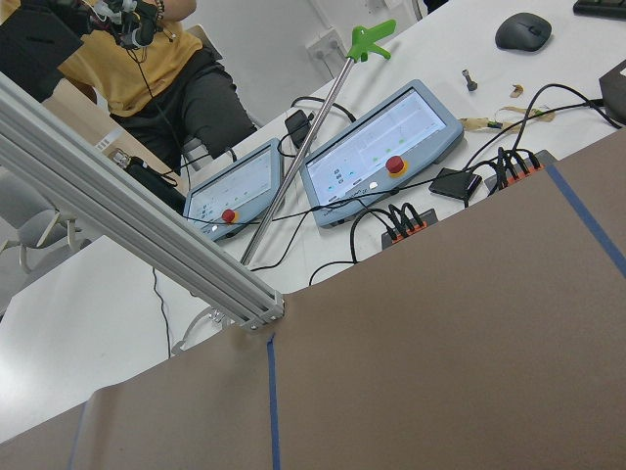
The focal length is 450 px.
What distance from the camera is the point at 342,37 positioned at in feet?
7.476

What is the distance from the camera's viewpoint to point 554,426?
370 mm

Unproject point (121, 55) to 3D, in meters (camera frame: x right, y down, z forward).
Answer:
(-0.589, -0.546, 1.384)

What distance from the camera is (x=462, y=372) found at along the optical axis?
0.438 metres

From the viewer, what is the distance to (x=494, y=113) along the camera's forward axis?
75.6 centimetres

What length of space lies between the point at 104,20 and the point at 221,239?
52.2cm

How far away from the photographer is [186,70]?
1468mm

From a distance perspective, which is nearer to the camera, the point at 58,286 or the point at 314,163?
the point at 314,163

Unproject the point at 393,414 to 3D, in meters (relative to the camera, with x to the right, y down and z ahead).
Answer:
(0.080, 0.181, 0.453)

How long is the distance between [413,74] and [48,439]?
0.971 metres

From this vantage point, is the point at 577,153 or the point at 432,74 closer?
the point at 577,153

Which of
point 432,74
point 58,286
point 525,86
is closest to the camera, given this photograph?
point 525,86

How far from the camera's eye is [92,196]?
1.433 ft

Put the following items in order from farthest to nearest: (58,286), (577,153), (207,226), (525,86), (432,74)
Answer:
(58,286)
(207,226)
(432,74)
(525,86)
(577,153)

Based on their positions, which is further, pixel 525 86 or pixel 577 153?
pixel 525 86

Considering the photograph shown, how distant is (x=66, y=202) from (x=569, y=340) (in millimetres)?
486

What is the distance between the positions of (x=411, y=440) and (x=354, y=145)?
583mm

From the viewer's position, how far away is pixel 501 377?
41.5cm

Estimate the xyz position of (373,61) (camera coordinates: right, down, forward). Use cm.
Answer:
(14.1, -41.1, 108.0)

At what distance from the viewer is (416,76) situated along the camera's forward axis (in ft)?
3.096

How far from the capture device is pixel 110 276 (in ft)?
4.029

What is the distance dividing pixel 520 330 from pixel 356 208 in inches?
15.40

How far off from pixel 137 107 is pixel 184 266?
1.137m
